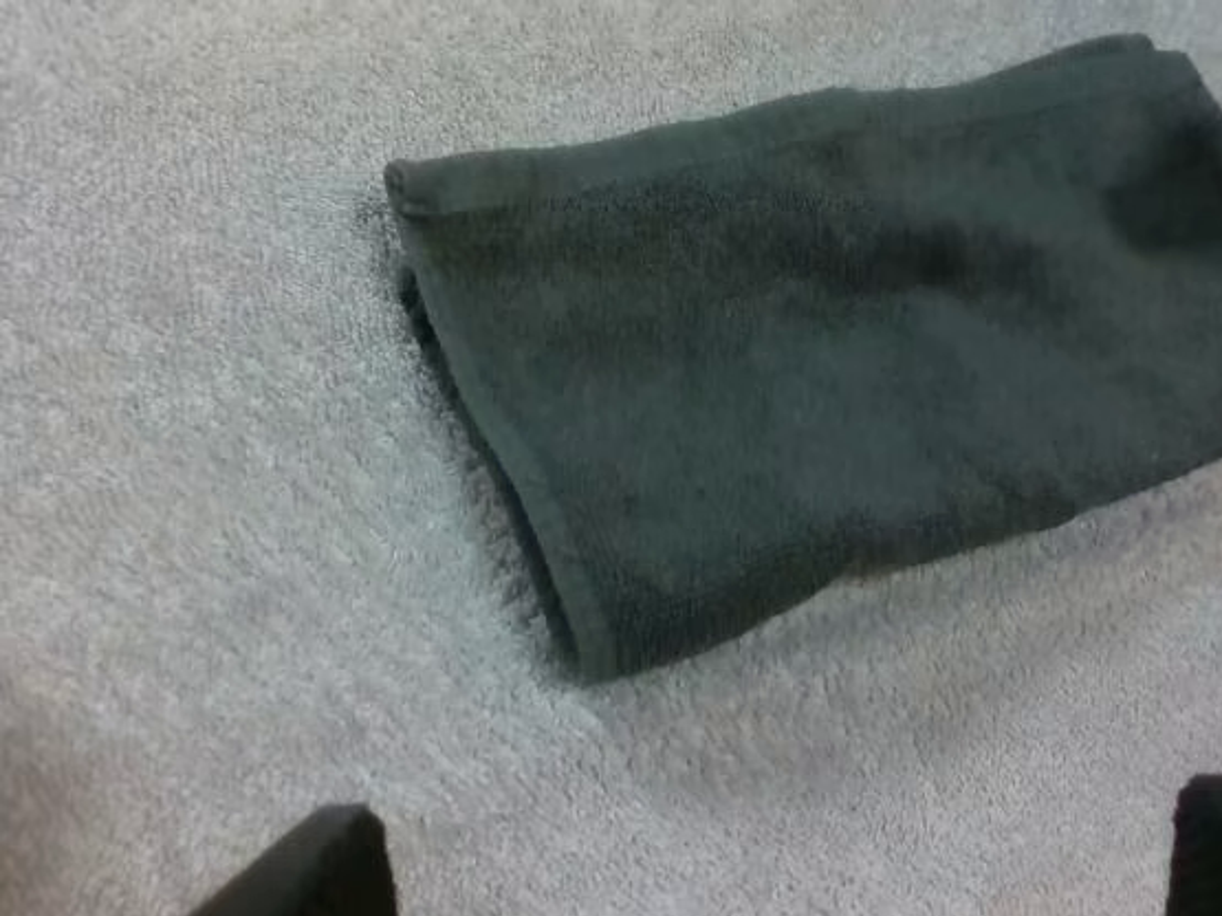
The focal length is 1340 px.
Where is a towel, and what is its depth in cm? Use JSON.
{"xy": [881, 373], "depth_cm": 37.8}
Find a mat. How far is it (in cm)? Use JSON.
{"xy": [223, 443], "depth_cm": 31.7}
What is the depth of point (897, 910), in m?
0.336
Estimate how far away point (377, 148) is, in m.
0.357
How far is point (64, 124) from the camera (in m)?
0.330
